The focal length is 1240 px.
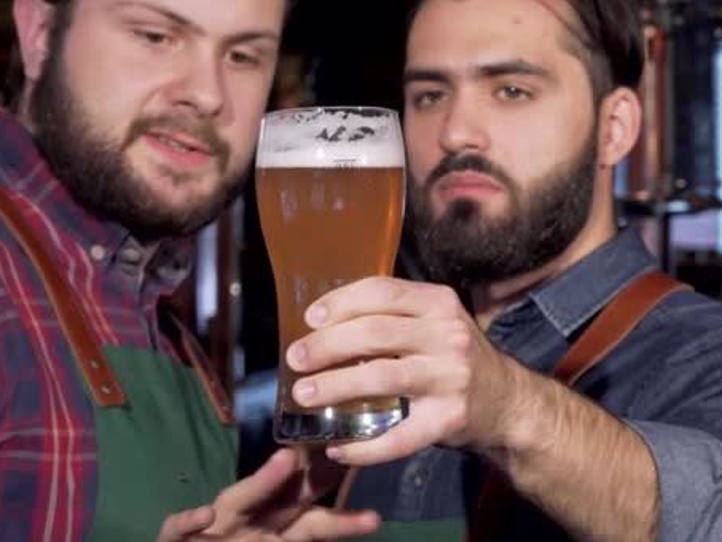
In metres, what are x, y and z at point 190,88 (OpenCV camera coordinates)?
(-0.25, -0.26, 1.79)

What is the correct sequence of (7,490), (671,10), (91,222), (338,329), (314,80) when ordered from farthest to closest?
(314,80) → (671,10) → (91,222) → (7,490) → (338,329)

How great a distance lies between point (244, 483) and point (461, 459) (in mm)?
480

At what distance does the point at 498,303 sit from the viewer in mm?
2064

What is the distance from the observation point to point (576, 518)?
121 centimetres

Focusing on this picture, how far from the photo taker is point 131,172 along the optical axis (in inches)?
70.3

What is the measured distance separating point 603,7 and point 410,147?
394 mm

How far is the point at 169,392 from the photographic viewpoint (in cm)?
174

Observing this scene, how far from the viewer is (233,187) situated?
1.87 meters

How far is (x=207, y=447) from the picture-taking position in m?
1.82

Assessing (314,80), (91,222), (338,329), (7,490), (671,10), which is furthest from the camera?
(314,80)

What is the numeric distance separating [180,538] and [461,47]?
1006 millimetres

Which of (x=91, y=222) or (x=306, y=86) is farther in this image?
(x=306, y=86)

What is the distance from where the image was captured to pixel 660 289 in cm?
182

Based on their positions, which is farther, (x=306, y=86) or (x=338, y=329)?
(x=306, y=86)

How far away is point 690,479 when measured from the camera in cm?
127

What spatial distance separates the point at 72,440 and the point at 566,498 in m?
0.66

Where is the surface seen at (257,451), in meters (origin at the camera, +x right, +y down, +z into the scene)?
(-0.41, 0.72, 4.92)

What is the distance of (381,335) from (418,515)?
0.87 m

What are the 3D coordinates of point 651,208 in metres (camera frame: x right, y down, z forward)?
(0.82, -0.18, 3.53)

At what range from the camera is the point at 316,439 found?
1177 millimetres

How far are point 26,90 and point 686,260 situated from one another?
2.94 m

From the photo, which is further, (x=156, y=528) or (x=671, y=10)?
(x=671, y=10)
